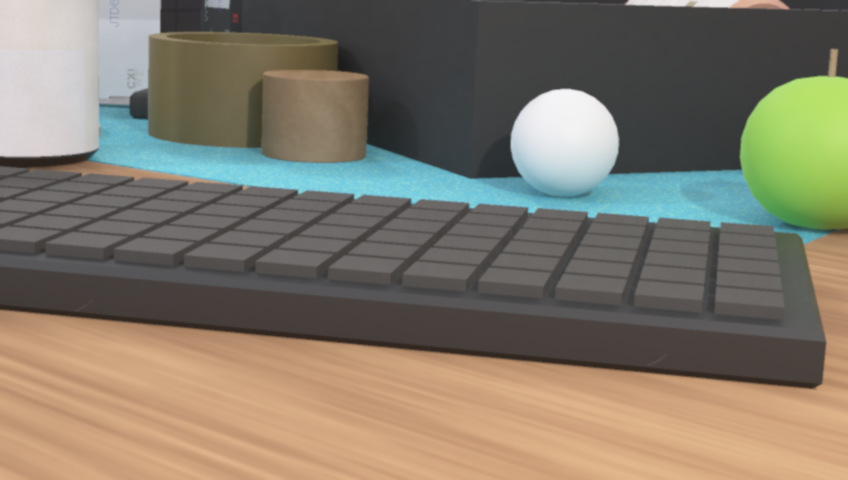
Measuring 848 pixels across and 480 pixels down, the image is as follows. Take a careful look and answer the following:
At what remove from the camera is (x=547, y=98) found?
1.895ft

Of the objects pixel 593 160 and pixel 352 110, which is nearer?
pixel 593 160

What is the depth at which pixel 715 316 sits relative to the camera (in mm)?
346

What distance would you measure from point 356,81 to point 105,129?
15.3cm

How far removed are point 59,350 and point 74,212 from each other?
88 millimetres

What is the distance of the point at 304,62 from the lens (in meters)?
0.70

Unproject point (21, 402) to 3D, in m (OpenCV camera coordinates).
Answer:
(-0.084, 0.034, 0.306)

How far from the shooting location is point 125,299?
1.212ft

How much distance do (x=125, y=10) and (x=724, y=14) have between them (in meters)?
0.37

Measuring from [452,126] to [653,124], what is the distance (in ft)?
0.31

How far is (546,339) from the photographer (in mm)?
349

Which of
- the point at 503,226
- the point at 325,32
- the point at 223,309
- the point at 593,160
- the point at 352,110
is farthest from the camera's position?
the point at 325,32

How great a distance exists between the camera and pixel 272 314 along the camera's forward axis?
36.2 centimetres

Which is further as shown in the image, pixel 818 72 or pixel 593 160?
pixel 818 72

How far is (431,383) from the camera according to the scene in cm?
33.2

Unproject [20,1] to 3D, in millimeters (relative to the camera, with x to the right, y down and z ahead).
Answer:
(-162, -96, 590)

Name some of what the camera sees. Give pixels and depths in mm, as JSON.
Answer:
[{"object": "cylinder", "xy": [314, 116], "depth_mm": 649}, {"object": "ball", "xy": [564, 143], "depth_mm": 567}]

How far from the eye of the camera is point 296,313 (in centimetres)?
36.1
